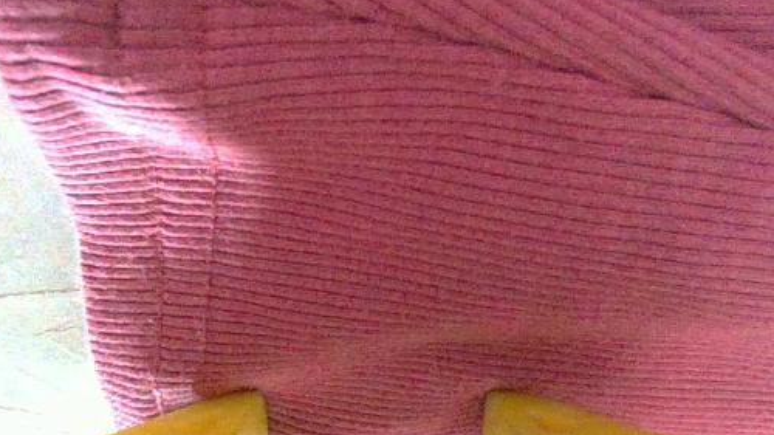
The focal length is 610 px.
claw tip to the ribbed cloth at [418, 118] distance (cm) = 5.1
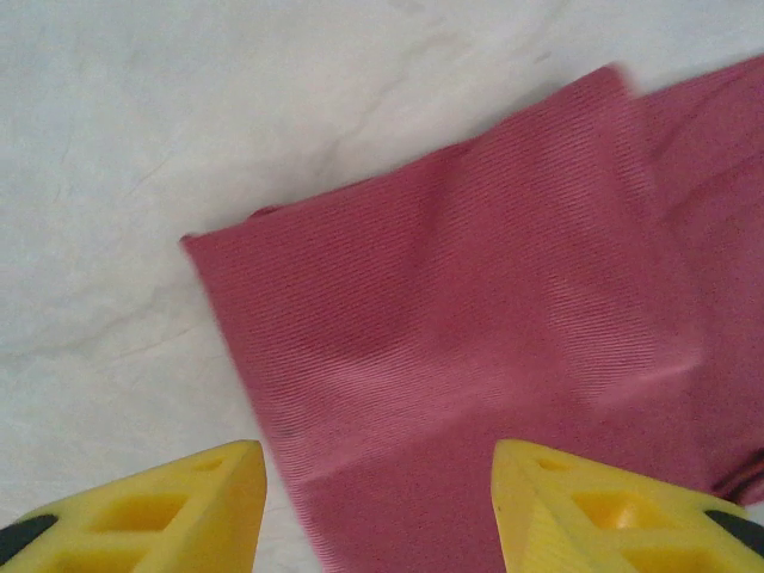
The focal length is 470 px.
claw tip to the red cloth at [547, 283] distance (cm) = 10.5
